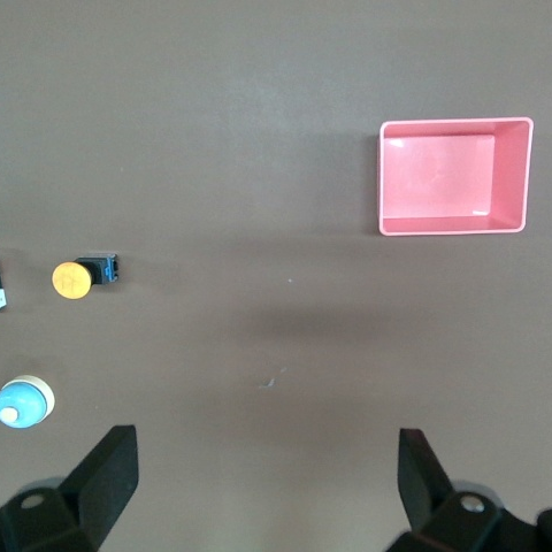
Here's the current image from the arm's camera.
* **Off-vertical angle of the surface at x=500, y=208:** 7 deg
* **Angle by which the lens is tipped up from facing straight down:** 14 deg
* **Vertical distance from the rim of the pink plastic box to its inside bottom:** 5.9cm
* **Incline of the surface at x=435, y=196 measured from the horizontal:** 1 deg
